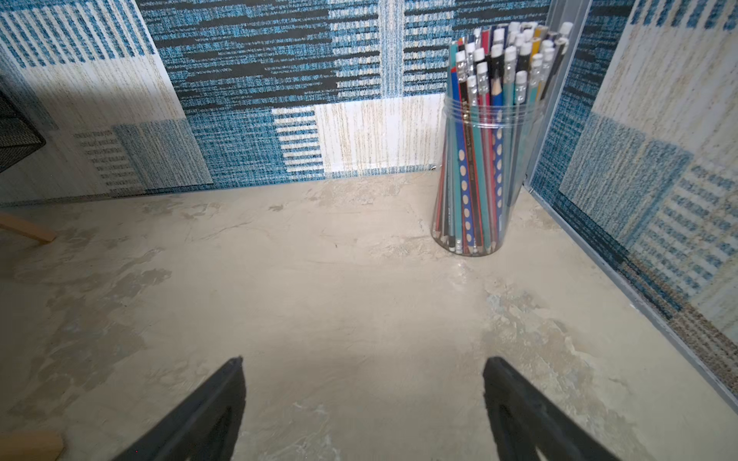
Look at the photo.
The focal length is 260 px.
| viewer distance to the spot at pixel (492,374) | 9.2 cm |
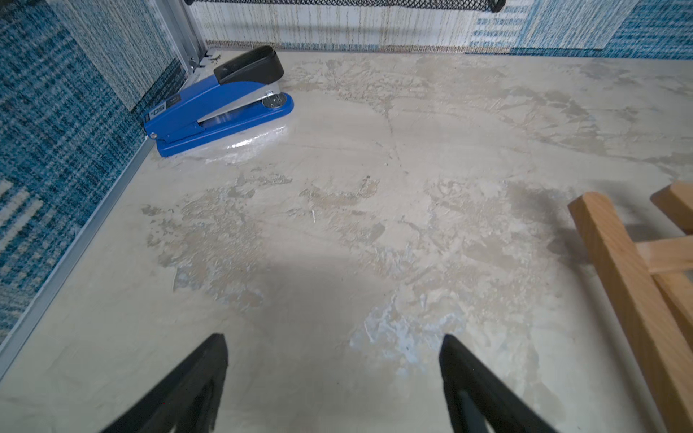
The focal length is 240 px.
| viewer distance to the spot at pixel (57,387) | 15.2 cm |
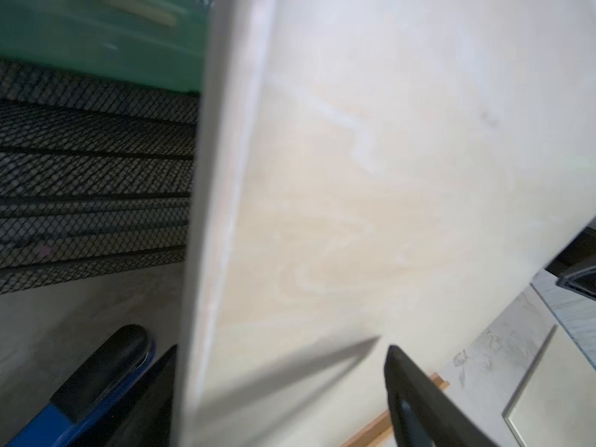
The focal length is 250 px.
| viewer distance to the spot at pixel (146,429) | 6.9 cm |
